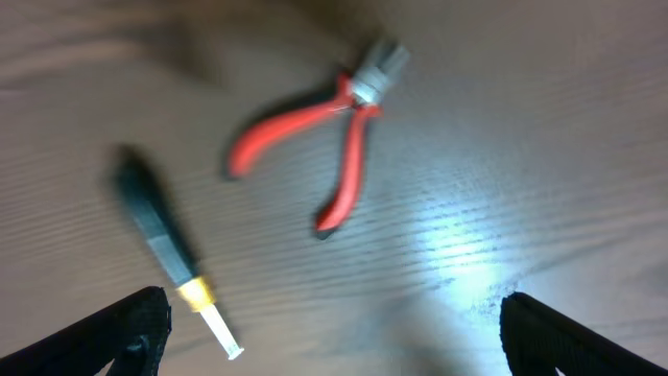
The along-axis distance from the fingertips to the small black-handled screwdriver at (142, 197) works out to 9 cm.
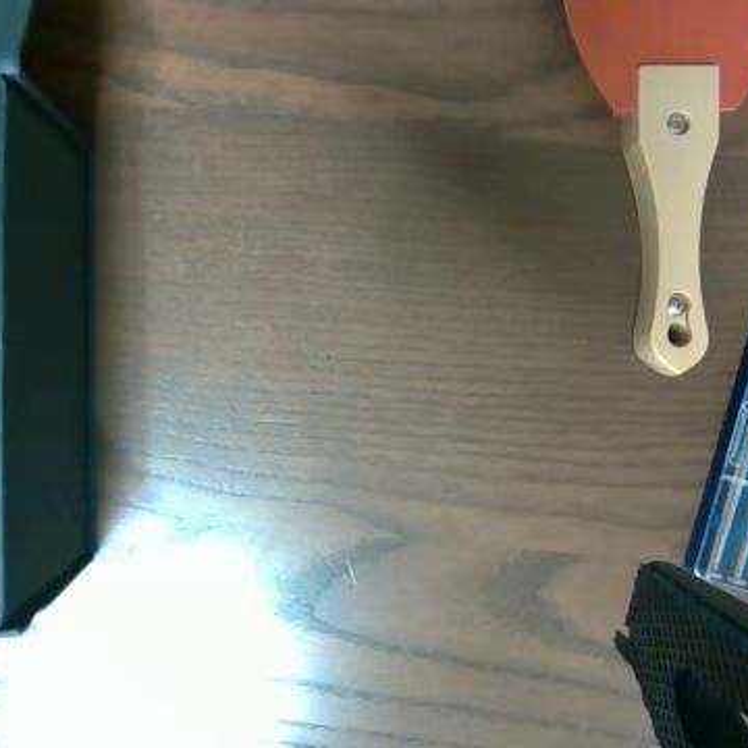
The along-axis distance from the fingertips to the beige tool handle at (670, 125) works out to 22 cm.
